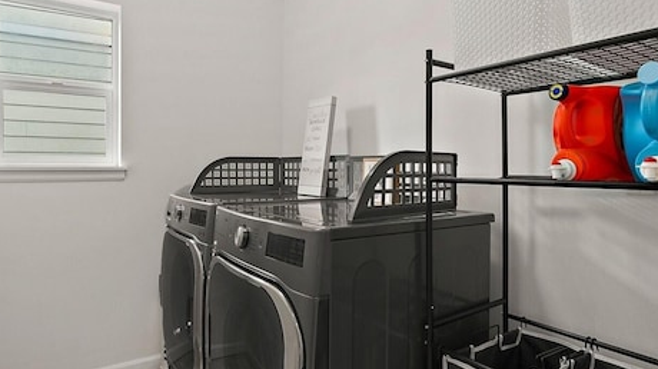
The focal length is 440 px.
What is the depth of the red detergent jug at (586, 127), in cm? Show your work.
Endpoints: (591, 85), (591, 181)
Actual span ≈ 20.9 cm
Apparent span = 181 - 85 = 96 px
Depth = focal length × actual span / apparent span = 440 × 20.9 / 96 = 95.8 cm
